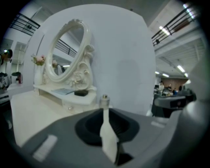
Query: What's the range from the camera to point <145, 85>? Reply in plain English.
Result: The estimated depth of point <145, 85> from the camera is 0.357 meters.
Query: Quick one: depth of point <139, 63>? Reply in plain English.
Result: From the lens, point <139, 63> is about 0.343 meters away.
Query: What depth does the camera see point <86, 56> at? Reply in plain English.
Result: The image puts point <86, 56> at a depth of 0.293 meters.
Query: How far does point <139, 63> sit from point <145, 85>? Reply in plain English.
Result: As the crow flies, point <145, 85> to point <139, 63> is 0.195 meters.
Query: How far away does point <74, 70> sit from the point where this was shot? Reply in plain English.
Result: Looking through the camera, point <74, 70> is about 0.304 meters away.
Query: Measure the straight-line distance from point <90, 40> to point <85, 52>. Reply in plain English.
Result: Straight-line distance, point <90, 40> to point <85, 52>: 0.128 meters.
Query: Could you estimate how far point <90, 40> is from the camera? Reply in plain English.
Result: The range from the camera to point <90, 40> is 0.302 meters.
